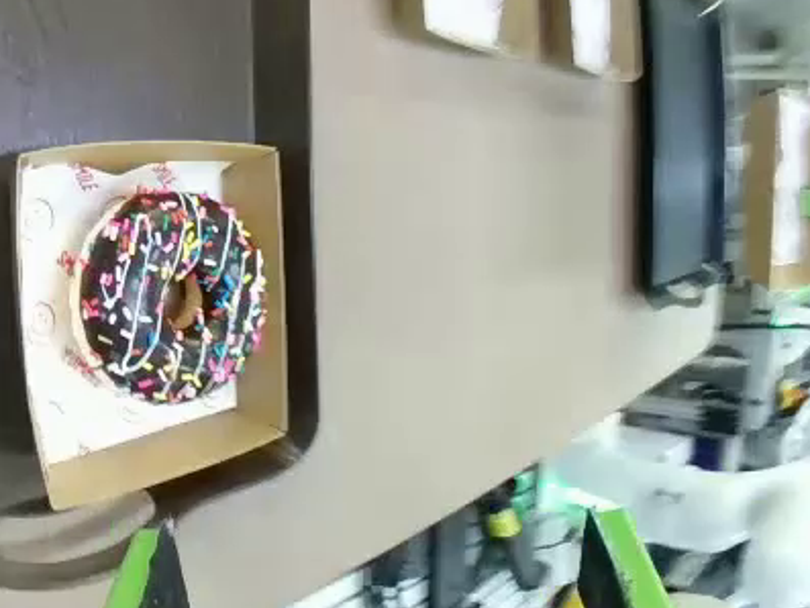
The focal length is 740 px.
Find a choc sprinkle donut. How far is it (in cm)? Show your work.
Pixel: (156, 241)
Edges: (169, 192), (169, 402)
Size in pixels = 402 - 192 = 210 px
Physical size ≈ 8.9 cm
Distance from the camera = focal length * physical size / size in pixels = 740 * 8.9 / 210 = 31.4 cm
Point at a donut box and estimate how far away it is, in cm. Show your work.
Pixel: (105, 443)
Edges: (144, 144), (158, 484)
Size in pixels = sqrt((158 - 144)^2 + (484 - 144)^2) = 340 px
Physical size ≈ 14.9 cm
Distance from the camera = focal length * physical size / size in pixels = 740 * 14.9 / 340 = 32.4 cm
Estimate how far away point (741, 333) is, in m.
2.243
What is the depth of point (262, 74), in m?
0.366
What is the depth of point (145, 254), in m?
0.289
